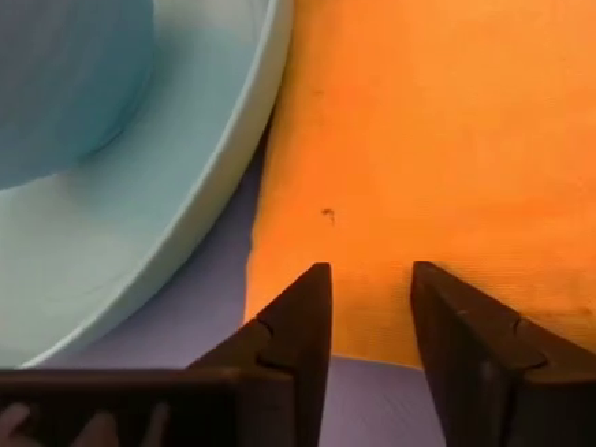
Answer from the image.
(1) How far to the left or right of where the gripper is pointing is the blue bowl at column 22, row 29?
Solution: About 9.5 centimetres to the left, I think.
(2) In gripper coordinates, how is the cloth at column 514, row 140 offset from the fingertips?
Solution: Measured from the fingertips in the gripper's own frame, the cloth at column 514, row 140 lies 3.4 centimetres to the right, 3.3 centimetres up and 0.7 centimetres forward.
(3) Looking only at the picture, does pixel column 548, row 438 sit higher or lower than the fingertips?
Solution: In the picture, pixel column 548, row 438 appears lower than the fingertips.
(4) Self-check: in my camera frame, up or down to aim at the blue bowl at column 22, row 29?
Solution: Shift up, then it points at the blue bowl at column 22, row 29.
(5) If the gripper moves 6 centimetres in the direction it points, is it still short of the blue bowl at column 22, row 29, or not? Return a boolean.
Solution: false
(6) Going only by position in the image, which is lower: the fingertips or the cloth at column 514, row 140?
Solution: The fingertips are lower in the image.
